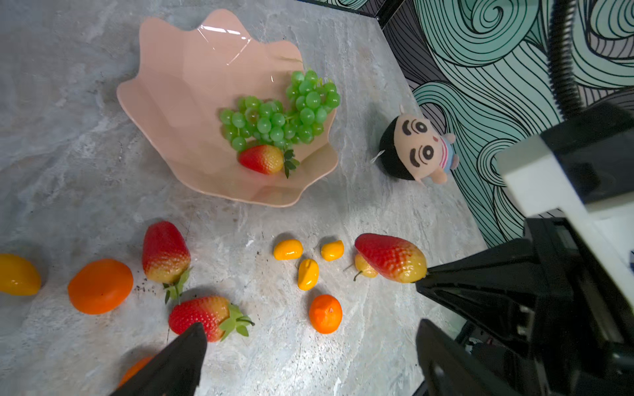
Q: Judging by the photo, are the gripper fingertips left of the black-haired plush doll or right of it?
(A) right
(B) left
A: B
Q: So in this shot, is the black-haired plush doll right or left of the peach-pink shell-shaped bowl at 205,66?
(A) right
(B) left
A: A
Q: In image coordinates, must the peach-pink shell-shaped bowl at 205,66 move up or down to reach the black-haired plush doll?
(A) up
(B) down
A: B
